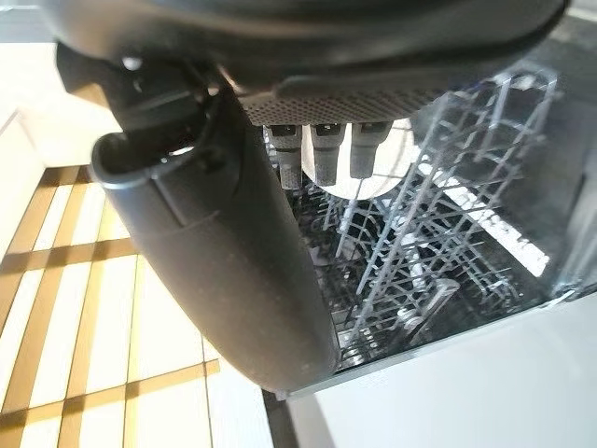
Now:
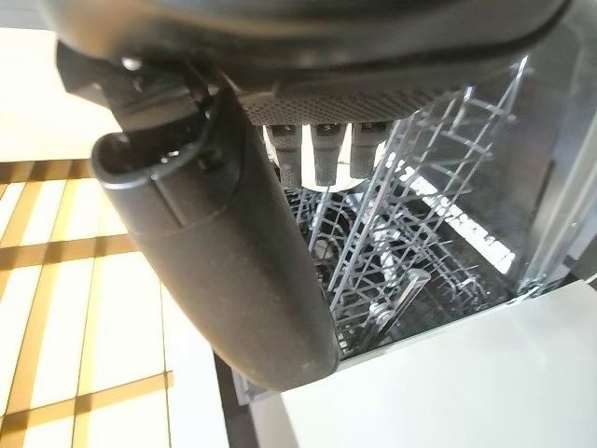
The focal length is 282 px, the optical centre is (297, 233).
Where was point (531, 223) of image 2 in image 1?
[564, 229]
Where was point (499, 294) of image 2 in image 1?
[532, 296]
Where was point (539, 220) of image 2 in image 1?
[572, 227]
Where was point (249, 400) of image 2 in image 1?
[286, 397]
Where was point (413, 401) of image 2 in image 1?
[441, 402]
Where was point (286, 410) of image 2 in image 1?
[320, 407]
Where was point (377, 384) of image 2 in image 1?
[405, 384]
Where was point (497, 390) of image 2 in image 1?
[526, 394]
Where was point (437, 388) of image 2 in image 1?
[464, 390]
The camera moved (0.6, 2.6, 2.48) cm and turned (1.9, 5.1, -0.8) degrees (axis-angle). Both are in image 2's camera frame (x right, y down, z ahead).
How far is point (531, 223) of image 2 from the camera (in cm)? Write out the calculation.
Same point in image 1: (564, 229)
Lens distortion: small
Without the rotation = (564, 229) rotated by (-1.9, -5.1, 0.8) degrees = (520, 242)
Shift in y = 242 − 223 = 19 px
Pixels from centre = 242 − 233 = 9 px
Depth = (focal length × move down − pixels from centre × move ahead) / shift = (282 × 2.6 − 9 × 2.48) / 19 = (733.2 − 22.32) / 19 = 710.88 / 19 = 37.4 cm
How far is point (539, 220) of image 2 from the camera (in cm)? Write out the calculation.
Same point in image 1: (572, 227)
Lens distortion: small
Without the rotation = (572, 227) rotated by (-1.9, -5.1, 0.8) degrees = (527, 240)
Shift in y = 240 − 220 = 20 px
Pixels from centre = 240 − 233 = 7 px
Depth = (focal length × move down − pixels from centre × move ahead) / shift = (282 × 2.6 − 7 × 2.48) / 20 = (733.2 − 17.36) / 20 = 715.84 / 20 = 35.8 cm
